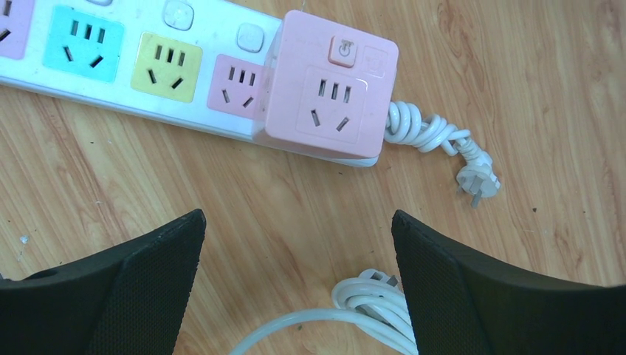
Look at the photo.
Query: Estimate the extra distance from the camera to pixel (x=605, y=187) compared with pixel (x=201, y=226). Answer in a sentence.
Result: Relative to the camera, pixel (x=605, y=187) is deeper than pixel (x=201, y=226) by 186 millimetres.
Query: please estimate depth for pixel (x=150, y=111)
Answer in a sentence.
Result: Judging by eye, pixel (x=150, y=111) is 180 millimetres from the camera.
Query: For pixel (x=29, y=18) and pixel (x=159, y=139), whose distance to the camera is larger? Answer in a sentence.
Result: In terms of distance to the camera, between pixel (x=29, y=18) and pixel (x=159, y=139) the larger belongs to pixel (x=159, y=139).
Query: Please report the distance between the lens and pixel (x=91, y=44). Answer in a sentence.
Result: The scene depth at pixel (x=91, y=44) is 169 millimetres.
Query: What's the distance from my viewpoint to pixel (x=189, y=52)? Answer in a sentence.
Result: The scene depth at pixel (x=189, y=52) is 183 millimetres.
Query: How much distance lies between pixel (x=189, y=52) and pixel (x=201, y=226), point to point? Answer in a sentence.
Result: The distance from pixel (x=189, y=52) to pixel (x=201, y=226) is 104 millimetres.
